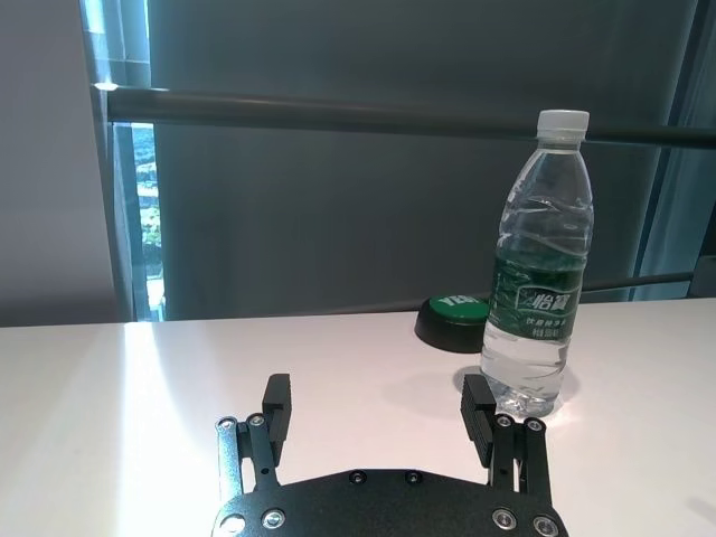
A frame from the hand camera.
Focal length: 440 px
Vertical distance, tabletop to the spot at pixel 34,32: 276 mm.
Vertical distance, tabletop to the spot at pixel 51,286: 27 mm.
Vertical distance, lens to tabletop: 203 mm.
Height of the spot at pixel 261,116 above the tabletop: 217 mm.
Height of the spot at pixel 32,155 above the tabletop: 166 mm.
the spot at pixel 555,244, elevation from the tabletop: 137 mm.
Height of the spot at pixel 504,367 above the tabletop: 40 mm.
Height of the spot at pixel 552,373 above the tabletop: 41 mm.
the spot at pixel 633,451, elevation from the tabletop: 0 mm.
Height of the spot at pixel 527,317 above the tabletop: 84 mm.
